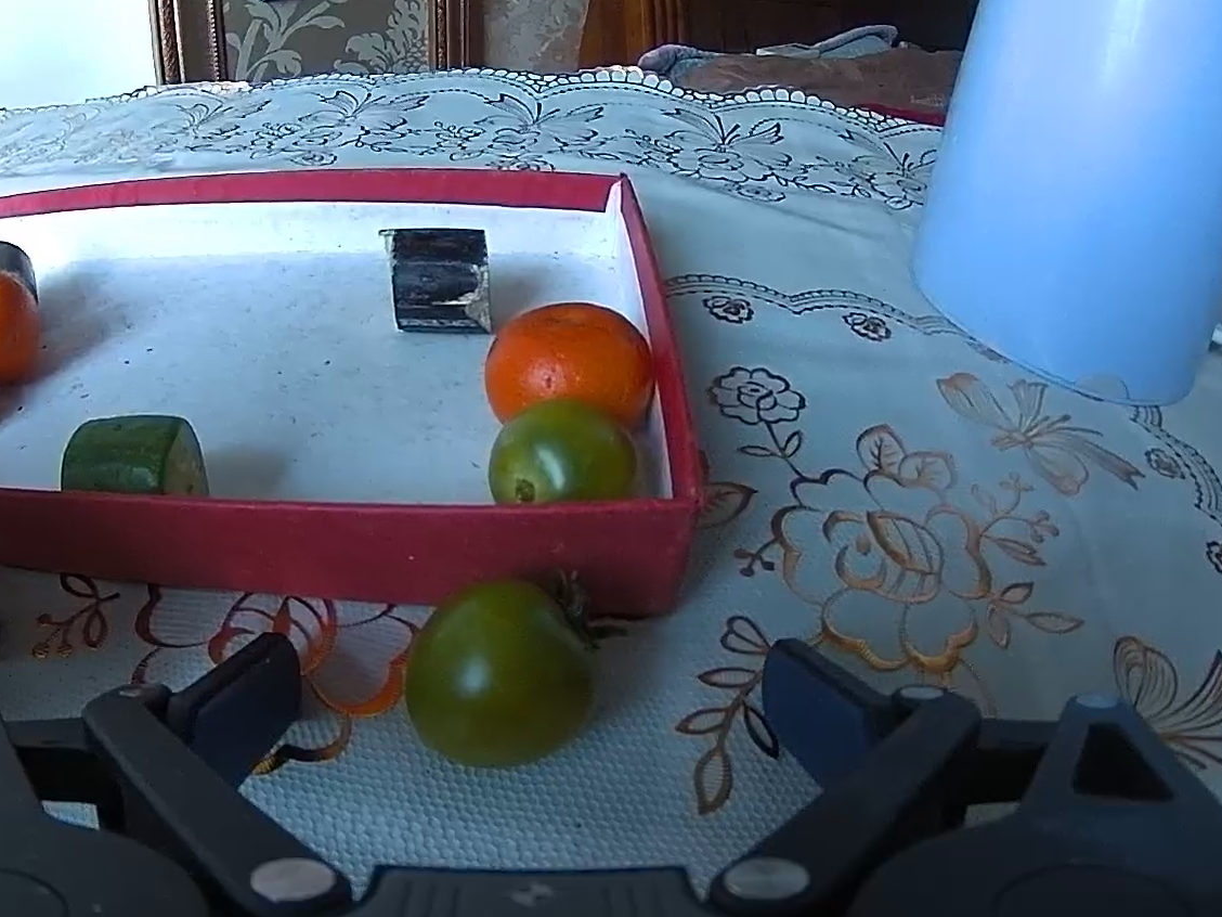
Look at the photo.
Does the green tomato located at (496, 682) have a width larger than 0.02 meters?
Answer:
Yes.
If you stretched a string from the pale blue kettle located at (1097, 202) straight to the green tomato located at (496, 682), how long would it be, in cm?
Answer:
Approximately 26.6 centimeters.
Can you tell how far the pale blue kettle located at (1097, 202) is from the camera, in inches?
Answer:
Approximately 9.0 inches.
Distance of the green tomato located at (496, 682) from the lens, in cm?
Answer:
Approximately 13.1 centimeters.
